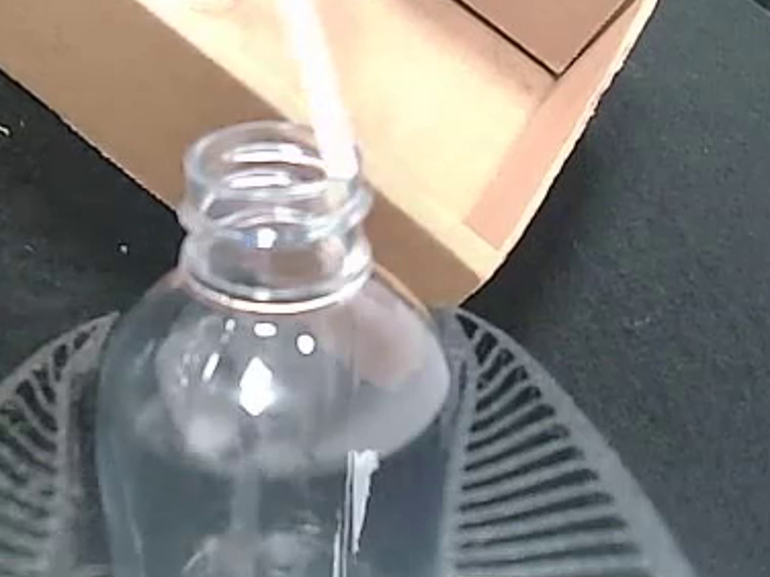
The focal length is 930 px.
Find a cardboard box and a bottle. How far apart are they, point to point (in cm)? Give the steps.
Cardboard box: at (486, 7), depth ≈ 30.7 cm
Bottle: at (275, 385), depth ≈ 10.0 cm
Difference in the image plane ≈ 10.7 cm
Depth difference = 30.7 − 10.0 = 20.7 cm
Straight-line distance = √(difference in the image plane² + depth difference²) = √(10.7² + 20.7²) = 23.3 cm
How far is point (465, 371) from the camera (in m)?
0.107
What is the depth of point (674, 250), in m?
0.286
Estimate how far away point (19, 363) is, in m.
0.193
